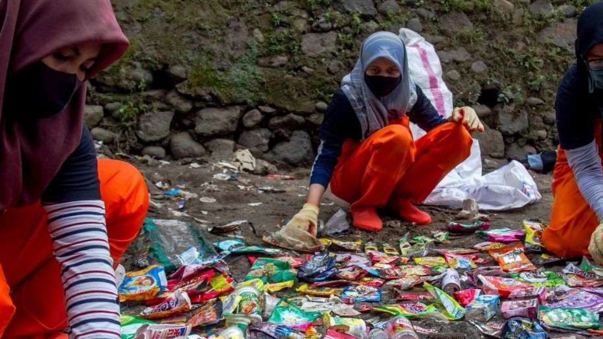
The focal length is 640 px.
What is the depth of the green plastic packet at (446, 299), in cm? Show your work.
Edges: (425, 282), (461, 319)
True size ≈ 18.1 cm
Size in the image = sqrt((461 - 425)^2 + (319 - 282)^2) = 52 px
Distance = focal length * true size / size in the image = 640 * 18.1 / 52 = 222.8 cm
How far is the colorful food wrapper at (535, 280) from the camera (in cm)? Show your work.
Edges: (512, 276), (564, 281)
True size ≈ 21.6 cm
Size in the image = sqrt((564 - 512)^2 + (281 - 276)^2) = 52 px
Distance = focal length * true size / size in the image = 640 * 21.6 / 52 = 265.8 cm
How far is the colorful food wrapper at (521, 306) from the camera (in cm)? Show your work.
Edges: (499, 308), (538, 308)
True size ≈ 13.2 cm
Size in the image = 538 - 499 = 39 px
Distance = focal length * true size / size in the image = 640 * 13.2 / 39 = 216.6 cm
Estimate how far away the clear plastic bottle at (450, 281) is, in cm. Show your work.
Edges: (451, 268), (451, 295)
True size ≈ 10.4 cm
Size in the image = 295 - 268 = 27 px
Distance = focal length * true size / size in the image = 640 * 10.4 / 27 = 246.5 cm
